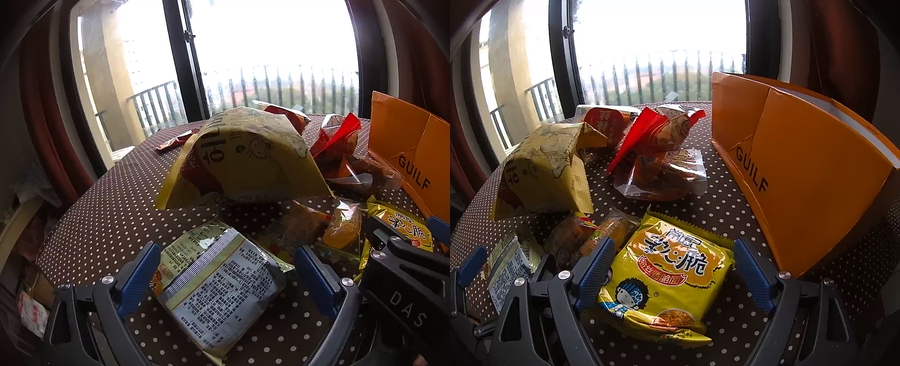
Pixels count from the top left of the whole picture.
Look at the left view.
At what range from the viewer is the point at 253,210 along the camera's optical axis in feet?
0.599

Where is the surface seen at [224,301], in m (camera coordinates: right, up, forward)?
(-0.002, -0.063, 0.089)

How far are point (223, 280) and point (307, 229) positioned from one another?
0.289 ft

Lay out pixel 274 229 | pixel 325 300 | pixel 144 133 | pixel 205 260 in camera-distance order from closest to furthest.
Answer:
1. pixel 325 300
2. pixel 205 260
3. pixel 274 229
4. pixel 144 133

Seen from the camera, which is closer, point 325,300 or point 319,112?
point 325,300

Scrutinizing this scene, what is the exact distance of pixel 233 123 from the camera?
15.7 cm

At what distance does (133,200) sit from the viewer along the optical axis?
0.238 meters

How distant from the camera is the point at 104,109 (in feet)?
6.404

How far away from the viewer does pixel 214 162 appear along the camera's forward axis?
15.7 centimetres

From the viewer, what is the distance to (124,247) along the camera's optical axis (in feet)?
0.545

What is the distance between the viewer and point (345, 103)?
5.179 feet

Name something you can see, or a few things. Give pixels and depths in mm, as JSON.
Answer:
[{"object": "red sachet", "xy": [175, 142], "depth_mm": 383}, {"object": "big yellow bag", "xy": [247, 157], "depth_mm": 149}]

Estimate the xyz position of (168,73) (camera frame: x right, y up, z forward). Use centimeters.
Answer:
(-77.1, 159.8, 180.1)

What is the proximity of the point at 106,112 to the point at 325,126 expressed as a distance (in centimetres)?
294.2

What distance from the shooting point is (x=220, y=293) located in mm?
93

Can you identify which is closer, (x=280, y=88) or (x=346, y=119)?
(x=346, y=119)

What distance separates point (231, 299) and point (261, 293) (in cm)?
1.9

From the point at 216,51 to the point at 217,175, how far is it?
2109mm
